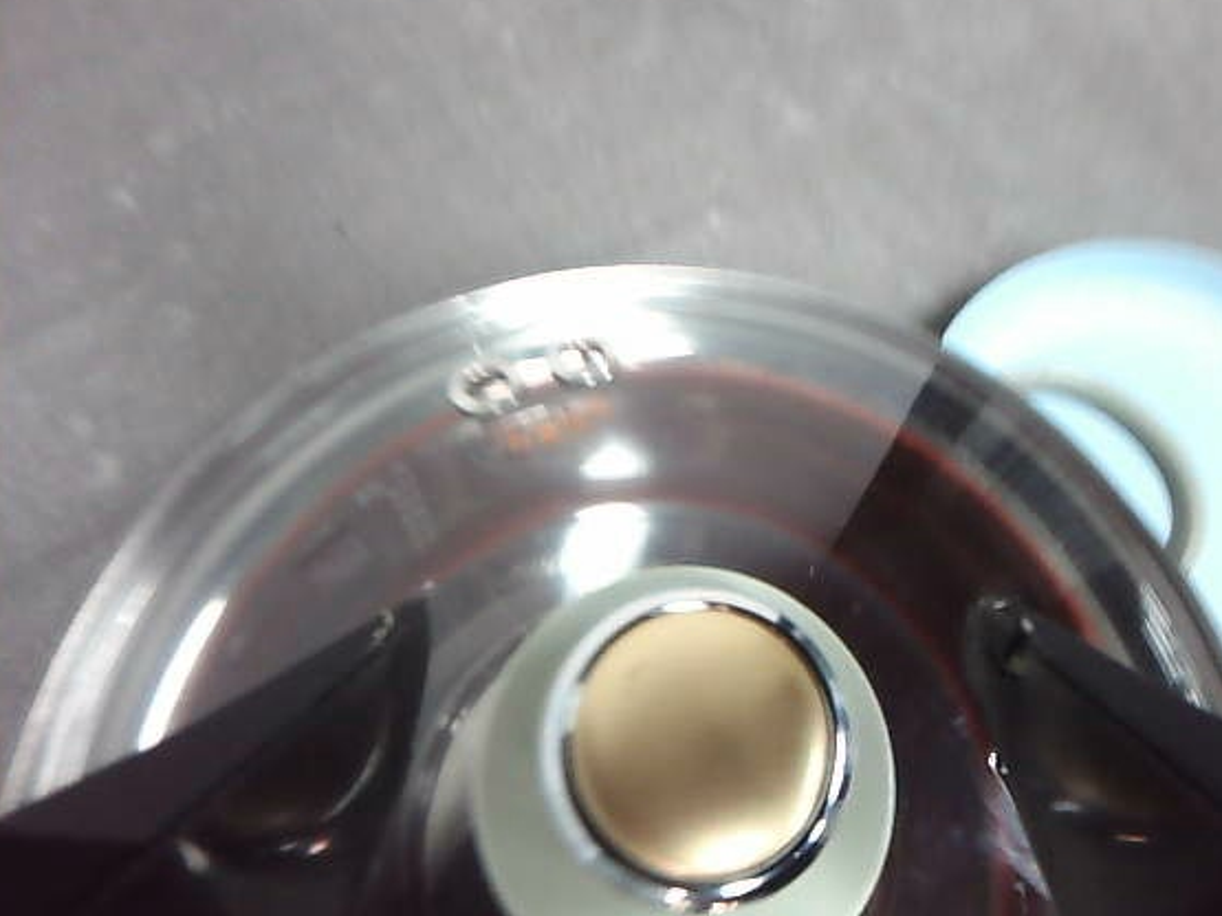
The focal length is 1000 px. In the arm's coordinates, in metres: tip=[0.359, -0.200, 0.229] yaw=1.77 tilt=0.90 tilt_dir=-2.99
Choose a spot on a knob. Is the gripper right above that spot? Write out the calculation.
Knob: pixel (701, 745)
Going straight down, the gripper lands at: (692, 684)
Error right in the image ≈ 0.001 m
Error up in the image ≈ -0.009 m
Image right, in the arm's axes = (cos(yaw), sin(yaw)) = (cos(1.77), sin(1.77)) = (-0.198, 0.980)
Image up, in the arm's axes = (-sin(yaw), cos(yaw)) = (-0.980, -0.198)
Move = error right * image right + error up * image up = 0.001 * (-0.198, 0.980) + (-0.009) * (-0.980, -0.198) = (0.009, 0.003) m
New position = tip + move = (0.359, -0.200) + (0.009, 0.003) = (0.368, -0.197) m
Distance to move = sqrt(0.009^2 + 0.003^2) = 0.009 m
Lined up (within 0.02 m)? 0.009 < 0.02, so yes
